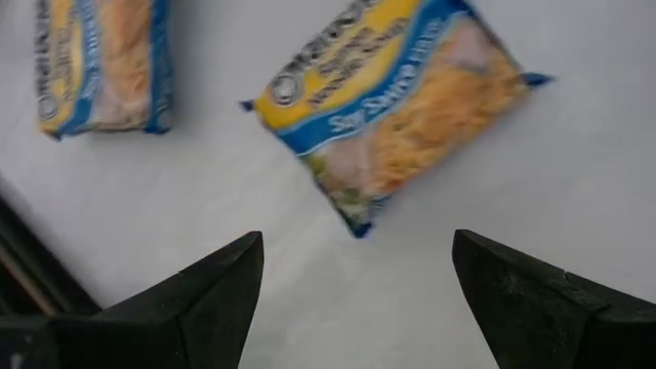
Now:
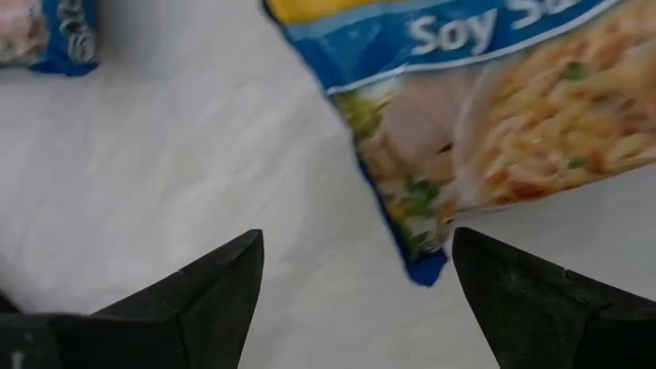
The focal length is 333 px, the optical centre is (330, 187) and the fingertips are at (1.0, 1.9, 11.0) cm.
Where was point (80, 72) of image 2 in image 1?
[161, 133]
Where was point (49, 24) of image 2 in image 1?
[152, 109]
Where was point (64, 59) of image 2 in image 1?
[154, 127]
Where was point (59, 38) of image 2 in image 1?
[155, 115]
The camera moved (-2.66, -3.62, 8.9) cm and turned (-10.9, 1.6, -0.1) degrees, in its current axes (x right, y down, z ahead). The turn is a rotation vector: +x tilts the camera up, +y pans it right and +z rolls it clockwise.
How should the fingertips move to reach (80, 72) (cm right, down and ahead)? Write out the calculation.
Match in image 1: (161, 133)
Lens distortion: small
Corrected for the turn = (161, 133) rotated by (10.9, -1.6, 0.1) degrees = (140, 63)
Disparity in x = 140 - 80 = 60 px
Pixels from centre = 140 - 330 = -190 px
Depth = (focal length × move right - pixels from centre × move ahead) / disparity = (333 × (-2.66) - (-190) × 8.9) / 60 = (-885.78 - (-1691)) / 60 = 805.22 / 60 = 13.4 cm
Right of the camera ≈ -10.2 cm
Down from the camera ≈ -4.7 cm
Offset = (right, down, depth) - fingertips = (-10.2, -4.7, 13.4) - (1.0, 1.9, 11.0) = (-11.2, -6.6, 2.4) cm
Between the fingers? no
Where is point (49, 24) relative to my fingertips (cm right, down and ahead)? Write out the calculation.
Match in image 1: (152, 109)
Lens distortion: small
Corrected for the turn = (152, 109) rotated by (10.9, -1.6, 0.1) degrees = (128, 36)
Disparity in x = 128 - 49 = 79 px
Pixels from centre = 128 - 330 = -202 px
Depth = (focal length × move right - pixels from centre × move ahead) / disparity = (333 × (-2.66) - (-202) × 8.9) / 79 = (-885.78 - (-1797.8)) / 79 = 912.02 / 79 = 11.5 cm
Right of the camera ≈ -9.8 cm
Down from the camera ≈ -5.8 cm
Offset = (right, down, depth) - fingertips = (-9.8, -5.8, 11.5) - (1.0, 1.9, 11.0) = (-10.8, -7.7, 0.5) cm
Between the fingers? no
